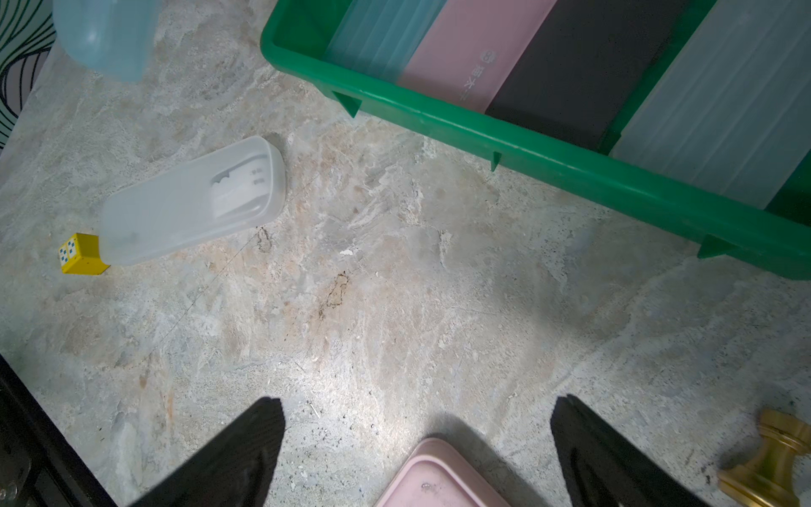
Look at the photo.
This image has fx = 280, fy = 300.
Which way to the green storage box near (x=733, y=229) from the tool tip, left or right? It's right for the green storage box.
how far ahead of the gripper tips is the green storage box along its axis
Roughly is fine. Around 0.05 m forward.
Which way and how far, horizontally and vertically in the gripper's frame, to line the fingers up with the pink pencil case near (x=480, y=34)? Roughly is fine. The sideways and vertical offset from the gripper's axis to the pink pencil case near (x=480, y=34) is 0.05 m right and 0.13 m up.
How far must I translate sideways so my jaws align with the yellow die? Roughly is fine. Looks like 0.33 m left.
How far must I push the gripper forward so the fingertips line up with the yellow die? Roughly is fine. 0.19 m along the approach axis.
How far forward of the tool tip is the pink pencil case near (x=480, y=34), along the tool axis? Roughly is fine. Approximately 0.20 m.
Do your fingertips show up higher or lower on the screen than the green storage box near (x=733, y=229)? In the photo, the fingertips appear lower than the green storage box near (x=733, y=229).
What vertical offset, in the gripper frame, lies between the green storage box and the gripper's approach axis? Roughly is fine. About 0.04 m up.
